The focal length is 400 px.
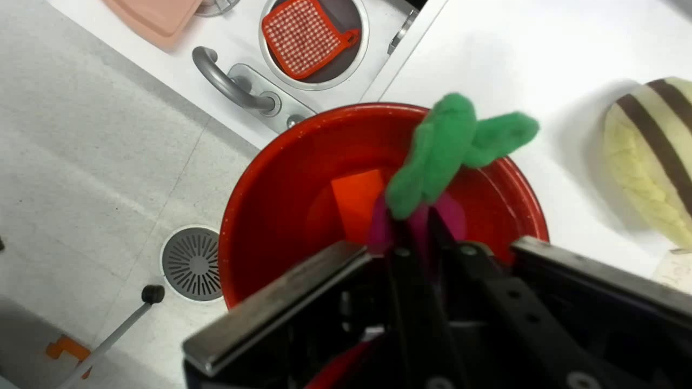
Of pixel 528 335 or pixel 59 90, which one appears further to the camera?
pixel 59 90

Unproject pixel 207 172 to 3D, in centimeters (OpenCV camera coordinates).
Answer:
(-40.1, -6.4, 115.8)

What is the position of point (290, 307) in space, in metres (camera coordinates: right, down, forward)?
(-0.014, 0.028, 0.099)

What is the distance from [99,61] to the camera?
43.83 inches

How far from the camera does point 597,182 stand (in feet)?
0.749

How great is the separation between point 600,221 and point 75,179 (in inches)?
53.53

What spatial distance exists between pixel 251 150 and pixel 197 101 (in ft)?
1.643

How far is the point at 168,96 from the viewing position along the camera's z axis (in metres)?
1.122

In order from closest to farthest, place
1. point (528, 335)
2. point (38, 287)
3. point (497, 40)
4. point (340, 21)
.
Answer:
1. point (528, 335)
2. point (497, 40)
3. point (340, 21)
4. point (38, 287)

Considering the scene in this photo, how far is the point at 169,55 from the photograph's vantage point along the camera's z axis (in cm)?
62.1

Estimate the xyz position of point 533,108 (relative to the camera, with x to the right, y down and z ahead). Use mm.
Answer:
(107, -49, 225)

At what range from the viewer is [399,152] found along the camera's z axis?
214 mm

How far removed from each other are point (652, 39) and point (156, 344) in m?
1.453

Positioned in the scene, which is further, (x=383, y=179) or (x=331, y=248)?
(x=383, y=179)

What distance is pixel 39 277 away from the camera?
50.16 inches

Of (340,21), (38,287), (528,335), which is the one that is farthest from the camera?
(38,287)

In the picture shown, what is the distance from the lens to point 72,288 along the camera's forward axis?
1.274m

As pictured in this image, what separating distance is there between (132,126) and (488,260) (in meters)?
1.236

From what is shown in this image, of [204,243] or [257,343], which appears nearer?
[257,343]

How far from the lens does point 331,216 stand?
23.4 centimetres

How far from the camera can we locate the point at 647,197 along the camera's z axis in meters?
0.195

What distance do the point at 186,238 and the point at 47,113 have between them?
536 mm

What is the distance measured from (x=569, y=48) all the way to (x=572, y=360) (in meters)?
0.200
